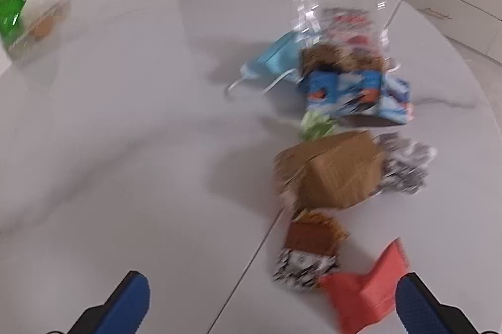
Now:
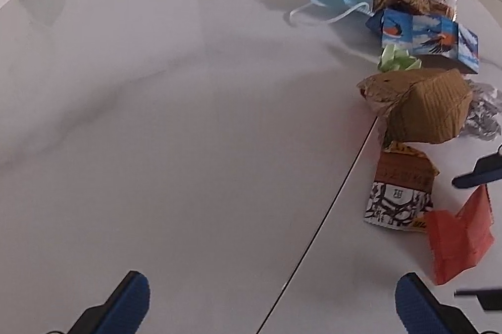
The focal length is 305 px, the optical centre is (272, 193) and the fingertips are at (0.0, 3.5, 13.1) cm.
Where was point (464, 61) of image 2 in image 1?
[386, 115]
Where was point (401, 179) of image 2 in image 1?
[305, 246]
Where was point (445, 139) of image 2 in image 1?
[352, 203]
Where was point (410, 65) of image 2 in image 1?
[327, 131]
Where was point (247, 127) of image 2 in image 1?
[185, 204]
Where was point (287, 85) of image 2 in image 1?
[219, 162]
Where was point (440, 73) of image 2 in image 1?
[346, 139]
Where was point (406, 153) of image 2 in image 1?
[311, 222]
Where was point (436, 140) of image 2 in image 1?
[341, 206]
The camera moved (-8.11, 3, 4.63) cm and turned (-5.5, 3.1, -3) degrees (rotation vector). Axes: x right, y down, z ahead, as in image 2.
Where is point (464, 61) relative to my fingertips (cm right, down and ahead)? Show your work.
Match in image 1: (386, 115)
Lens distortion: too large to triangulate
Depth by eye ≈ 23.2 cm
Right of the camera ≈ 18.6 cm
Down from the camera ≈ -12.8 cm
From the fingertips = (right, down, depth) - fingertips = (18.6, -12.8, 23.2) - (0.0, 3.5, 13.1) = (18.6, -16.3, 10.1) cm
Between the fingers? no
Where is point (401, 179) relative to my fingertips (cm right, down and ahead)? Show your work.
Match in image 1: (305, 246)
Lens distortion: small
Corrected for the turn = (305, 246) rotated by (5.5, -3.1, 3) degrees = (286, 217)
Disparity in x = 286 - 401 = -115 px
Pixels from centre = 286 - 272 = 14 px
Depth = (focal length * move right - pixels from centre * move ahead) / disparity = (305 * (-8.11) - 14 * 4.63) / (-115) = (-2473.55 - 64.82) / (-115) = -2538.37 / (-115) = 22.1 cm
Right of the camera ≈ 9.9 cm
Down from the camera ≈ -1.1 cm
From the fingertips = (right, down, depth) - fingertips = (9.9, -1.1, 22.1) - (0.0, 3.5, 13.1) = (9.9, -4.6, 9.0) cm
Between the fingers? no
